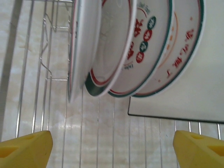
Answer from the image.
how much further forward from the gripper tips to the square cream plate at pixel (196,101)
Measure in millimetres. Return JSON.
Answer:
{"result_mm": 63}
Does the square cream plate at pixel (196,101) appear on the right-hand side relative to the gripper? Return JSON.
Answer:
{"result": true}
